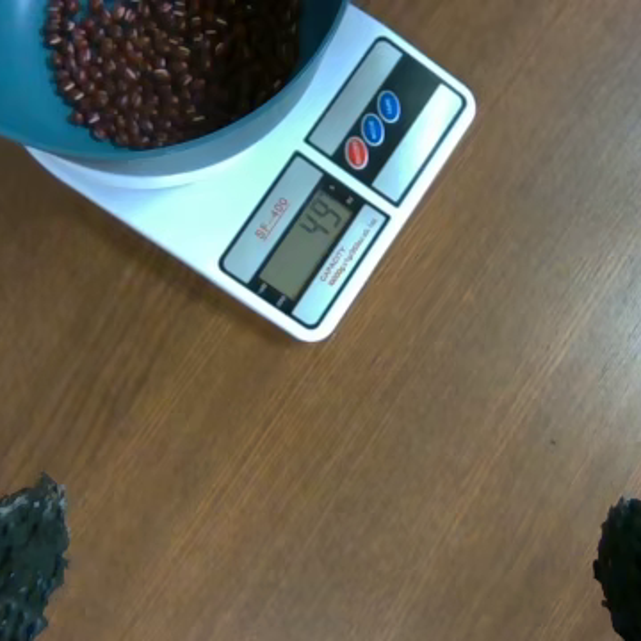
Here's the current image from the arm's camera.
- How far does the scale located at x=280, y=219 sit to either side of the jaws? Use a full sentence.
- The TCP must translate sideways to align with the scale located at x=280, y=219, by 30 millimeters left.
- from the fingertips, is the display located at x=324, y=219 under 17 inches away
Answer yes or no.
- Yes
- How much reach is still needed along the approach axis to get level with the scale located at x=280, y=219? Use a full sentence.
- To be level with the scale located at x=280, y=219, the gripper must still advance 198 millimeters.
